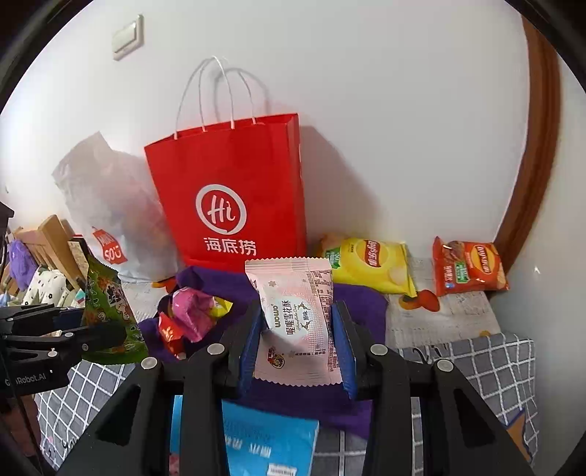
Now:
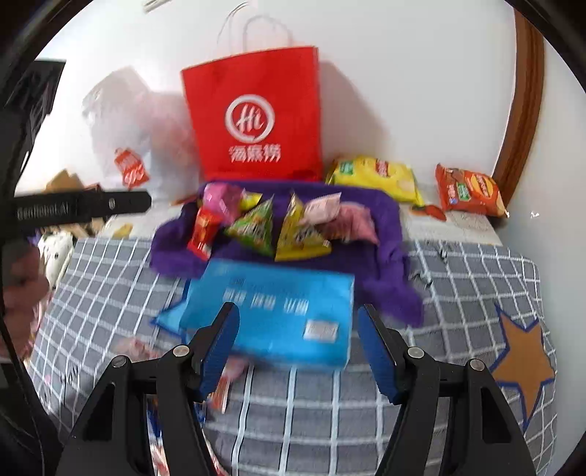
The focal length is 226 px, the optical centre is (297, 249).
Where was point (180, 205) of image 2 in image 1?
[160, 291]
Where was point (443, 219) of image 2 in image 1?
[436, 308]
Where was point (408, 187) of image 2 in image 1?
[400, 276]
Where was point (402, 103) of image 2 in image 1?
[399, 175]
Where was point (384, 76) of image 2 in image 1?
[378, 144]
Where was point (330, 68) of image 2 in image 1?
[313, 134]
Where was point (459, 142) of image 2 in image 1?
[461, 212]
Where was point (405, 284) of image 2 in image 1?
hidden
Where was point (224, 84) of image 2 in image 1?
[190, 168]
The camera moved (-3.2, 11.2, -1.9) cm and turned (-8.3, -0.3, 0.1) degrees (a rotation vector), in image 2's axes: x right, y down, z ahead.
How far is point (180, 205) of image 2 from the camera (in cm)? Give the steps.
In image 1: (160, 291)
Lens distortion: too large to triangulate
Depth ≈ 42.1 cm
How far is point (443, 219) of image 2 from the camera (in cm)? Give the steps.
In image 1: (436, 308)
Lens distortion: too large to triangulate
Depth ≈ 36.3 cm
